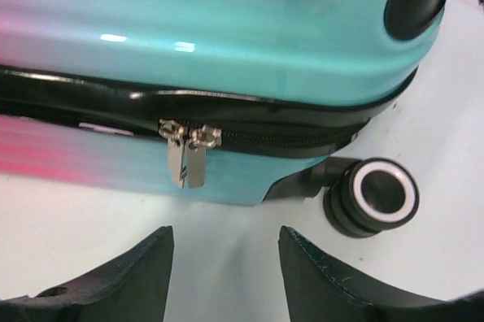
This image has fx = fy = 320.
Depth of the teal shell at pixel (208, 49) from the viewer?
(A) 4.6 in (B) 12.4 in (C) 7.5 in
A
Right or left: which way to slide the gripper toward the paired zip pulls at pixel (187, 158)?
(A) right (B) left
B
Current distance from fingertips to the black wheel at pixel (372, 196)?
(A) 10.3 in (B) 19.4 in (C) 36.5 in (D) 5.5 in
D
